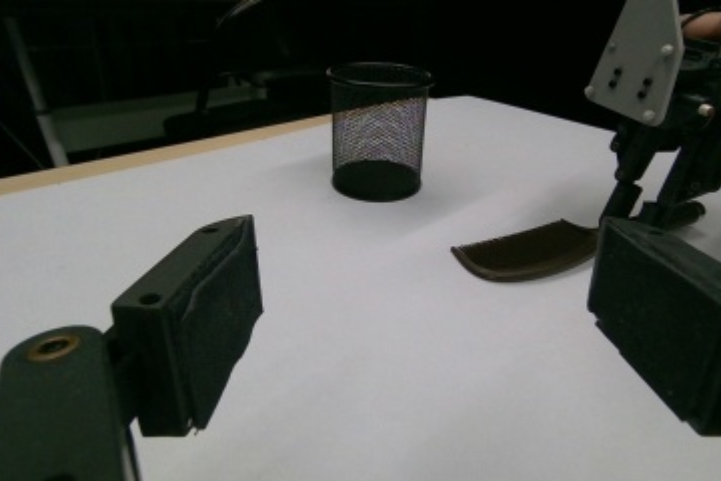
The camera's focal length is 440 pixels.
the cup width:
7 centimetres
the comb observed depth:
31 centimetres
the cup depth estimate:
34 centimetres
